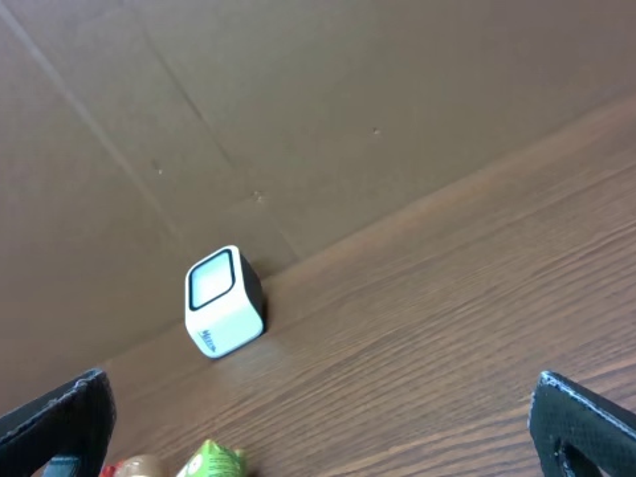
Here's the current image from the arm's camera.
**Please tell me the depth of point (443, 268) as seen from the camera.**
~455 mm

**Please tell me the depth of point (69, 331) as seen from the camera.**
~773 mm

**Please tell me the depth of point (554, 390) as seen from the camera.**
~86 mm

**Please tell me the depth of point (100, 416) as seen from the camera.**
~90 mm

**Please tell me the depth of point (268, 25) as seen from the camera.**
~536 mm

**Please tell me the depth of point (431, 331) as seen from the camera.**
~386 mm

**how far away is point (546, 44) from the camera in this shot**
~527 mm

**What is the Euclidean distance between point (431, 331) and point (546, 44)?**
~399 mm

